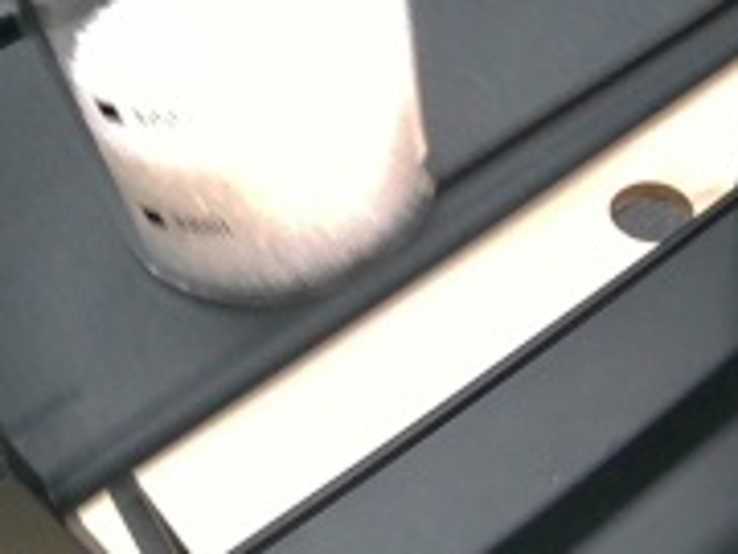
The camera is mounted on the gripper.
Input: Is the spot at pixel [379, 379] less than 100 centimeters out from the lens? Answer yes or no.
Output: Yes.
